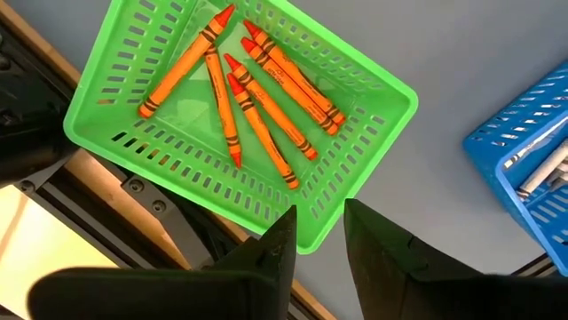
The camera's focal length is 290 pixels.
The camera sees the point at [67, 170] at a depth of 21 cm.
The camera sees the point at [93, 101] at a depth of 15 cm.
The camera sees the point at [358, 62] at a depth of 14 cm.
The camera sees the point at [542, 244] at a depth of 19 cm.
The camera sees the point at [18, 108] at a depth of 14 cm.
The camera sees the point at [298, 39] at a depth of 16 cm.
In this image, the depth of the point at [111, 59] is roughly 14 cm.
